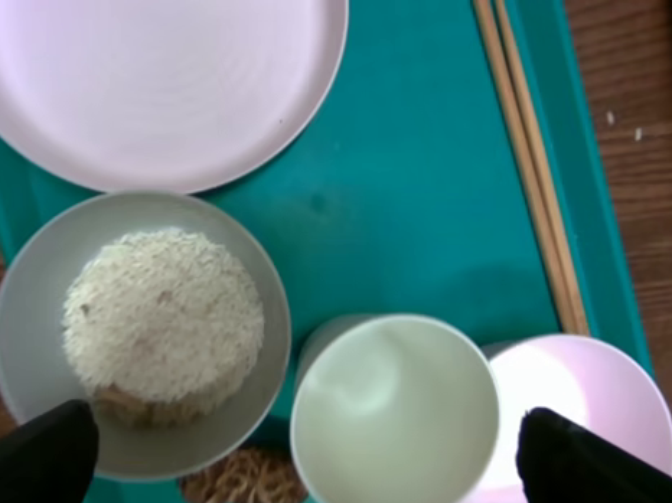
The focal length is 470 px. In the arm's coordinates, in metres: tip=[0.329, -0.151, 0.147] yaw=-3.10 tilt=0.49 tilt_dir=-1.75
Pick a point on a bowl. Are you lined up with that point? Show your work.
Bowl: at (146, 454)
Going straight down, the gripper lands at: (278, 344)
Error right in the image ≈ -0.057 m
Error up in the image ≈ -0.050 m
Image right, in the arm's axes = (cos(yaw), sin(yaw)) = (cos(-3.10), sin(-3.10)) = (-0.999, -0.042)
Image up, in the arm's axes = (-sin(yaw), cos(yaw)) = (0.042, -0.999)
Move = error right × image right + error up × image up = -0.057 × (-0.999, -0.042) + (-0.050) × (0.042, -0.999) = (0.055, 0.052) m
Goal = tip + move = (0.329, -0.151) + (0.055, 0.052) = (0.384, -0.099) m
Distance to move = √(0.055² + 0.052²) = 0.076 m
Lined up (within 0.02 m)? 0.076 ≥ 0.02, so no
